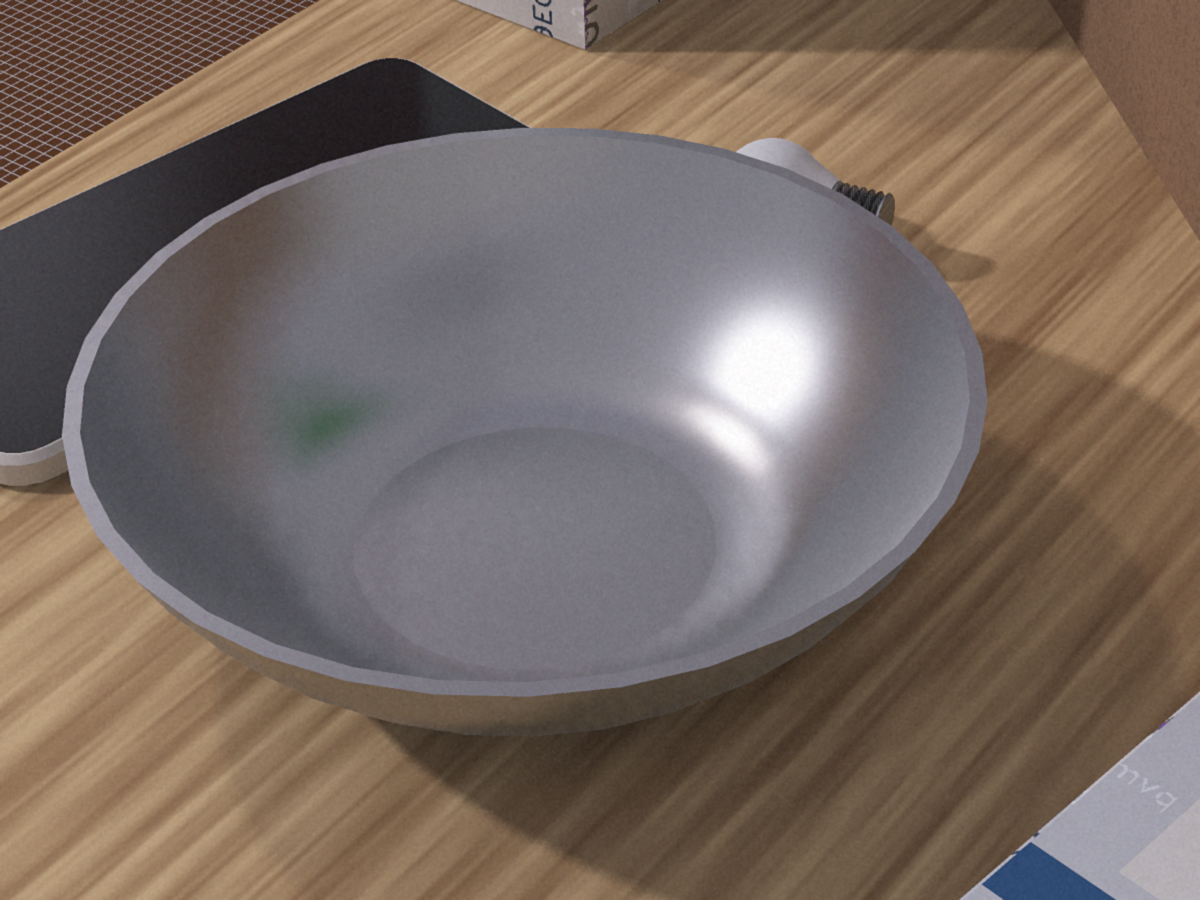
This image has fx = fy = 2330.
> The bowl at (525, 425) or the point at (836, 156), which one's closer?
Pretty sure it's the bowl at (525, 425).
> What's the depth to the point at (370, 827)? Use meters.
It's roughly 0.383 meters from the lens.
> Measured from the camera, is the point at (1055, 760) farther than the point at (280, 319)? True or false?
false
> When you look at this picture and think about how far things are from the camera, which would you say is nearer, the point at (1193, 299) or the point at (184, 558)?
The point at (184, 558) is closest.
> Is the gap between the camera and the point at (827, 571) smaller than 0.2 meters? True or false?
false
